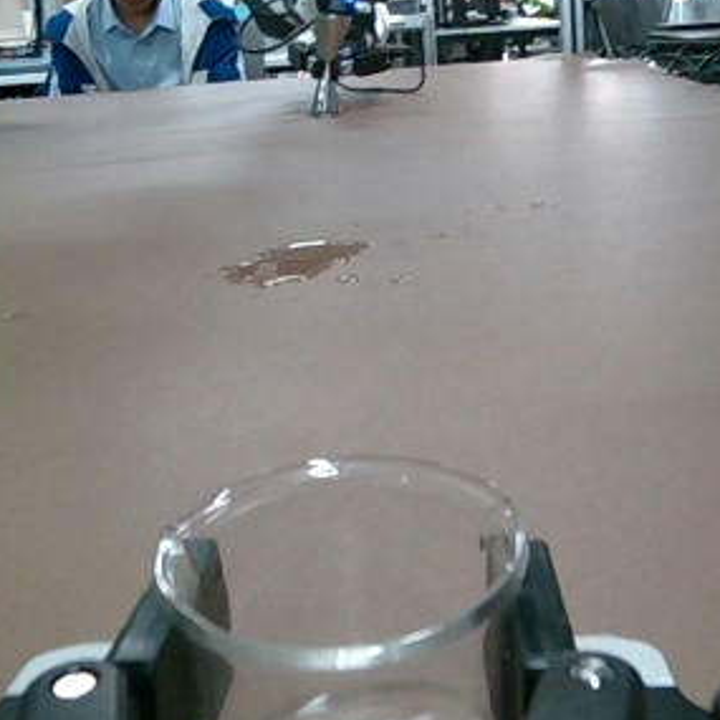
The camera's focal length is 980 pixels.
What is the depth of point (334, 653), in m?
0.119
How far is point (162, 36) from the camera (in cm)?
227.5
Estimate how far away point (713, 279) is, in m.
0.443
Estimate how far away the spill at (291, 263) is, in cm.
54.3
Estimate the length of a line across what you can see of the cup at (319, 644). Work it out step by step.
Real span ≈ 4.0 cm
Opposite edges: (190, 644), (501, 644)
Span in pixels = 501 − 190 = 311 px
